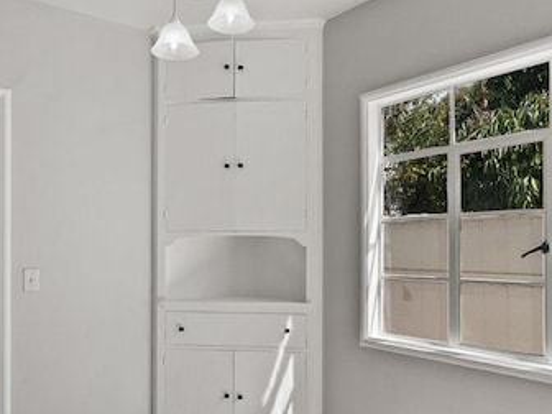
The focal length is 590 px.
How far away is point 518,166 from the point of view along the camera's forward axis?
270 centimetres

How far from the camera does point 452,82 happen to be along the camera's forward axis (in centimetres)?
294

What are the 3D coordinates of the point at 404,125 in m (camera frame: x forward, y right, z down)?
(3.26, 0.70, -0.44)

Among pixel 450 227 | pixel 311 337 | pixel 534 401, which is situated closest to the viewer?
pixel 534 401

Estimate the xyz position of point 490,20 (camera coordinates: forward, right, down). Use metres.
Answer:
(2.72, 0.95, -0.82)

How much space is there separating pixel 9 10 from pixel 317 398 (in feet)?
9.19

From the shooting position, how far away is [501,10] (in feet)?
8.77

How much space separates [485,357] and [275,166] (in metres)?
1.62

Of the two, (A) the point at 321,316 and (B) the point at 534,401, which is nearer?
(B) the point at 534,401

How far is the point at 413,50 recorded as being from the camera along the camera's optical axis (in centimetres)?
308

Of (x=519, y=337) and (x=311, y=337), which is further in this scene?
(x=311, y=337)

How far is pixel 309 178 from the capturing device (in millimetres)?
3556

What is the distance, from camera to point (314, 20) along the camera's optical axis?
359cm

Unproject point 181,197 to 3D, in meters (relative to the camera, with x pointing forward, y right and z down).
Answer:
(3.67, -0.59, -0.05)

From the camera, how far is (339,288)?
342 cm

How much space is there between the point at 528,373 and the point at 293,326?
1432 mm

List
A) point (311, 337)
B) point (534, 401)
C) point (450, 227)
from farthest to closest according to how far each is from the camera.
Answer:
point (311, 337), point (450, 227), point (534, 401)

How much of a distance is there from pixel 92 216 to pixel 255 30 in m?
1.50

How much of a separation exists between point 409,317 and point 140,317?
1.64 metres

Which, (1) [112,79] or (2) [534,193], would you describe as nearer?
(2) [534,193]

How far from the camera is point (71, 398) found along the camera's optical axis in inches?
130

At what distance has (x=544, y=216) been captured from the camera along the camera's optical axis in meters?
2.56

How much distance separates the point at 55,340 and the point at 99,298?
14.0 inches
